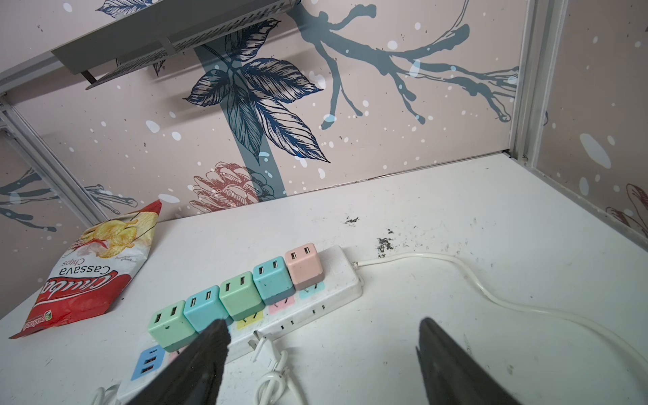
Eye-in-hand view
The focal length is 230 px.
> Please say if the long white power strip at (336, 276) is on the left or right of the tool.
To center on the long white power strip at (336, 276), the arm must translate right.
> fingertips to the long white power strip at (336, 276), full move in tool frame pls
Using the gripper's own axes, the move from the fingertips to the long white power strip at (336, 276) is 20 mm to the right, 135 mm down and 165 mm forward.
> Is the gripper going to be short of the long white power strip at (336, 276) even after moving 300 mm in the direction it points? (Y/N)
N
